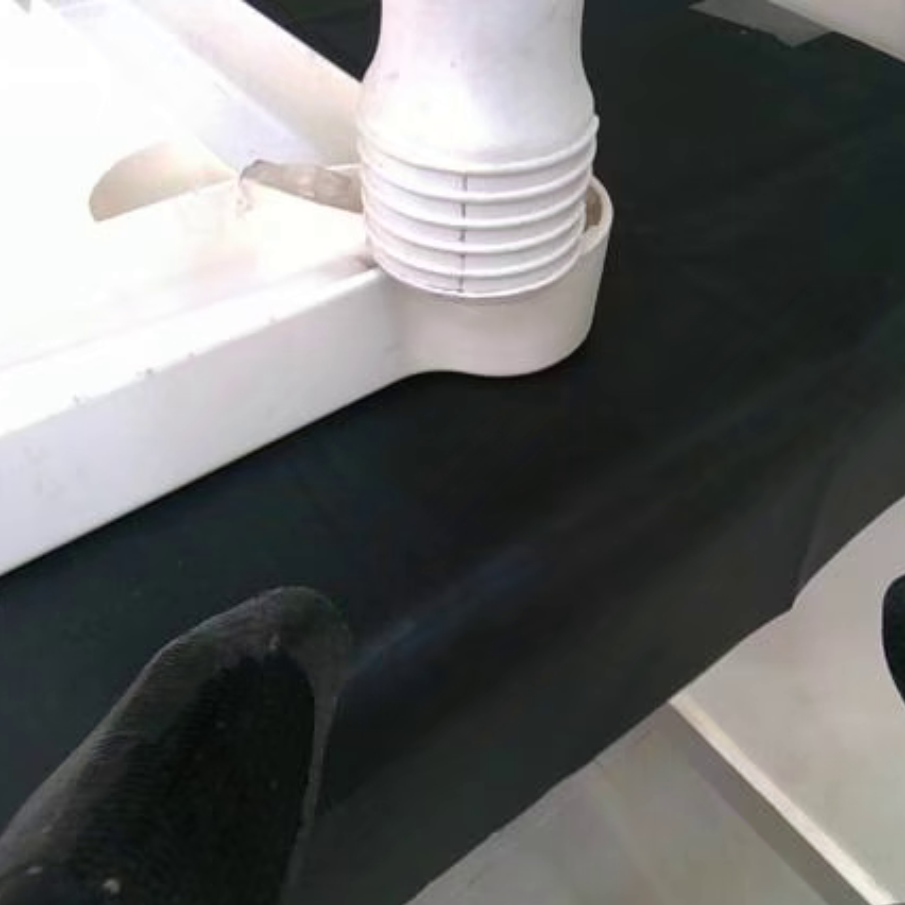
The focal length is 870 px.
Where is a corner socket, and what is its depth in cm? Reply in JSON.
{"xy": [487, 306], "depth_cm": 22.6}
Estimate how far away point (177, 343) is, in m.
0.185
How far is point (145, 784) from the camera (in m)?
0.063
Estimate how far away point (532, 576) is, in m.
0.214
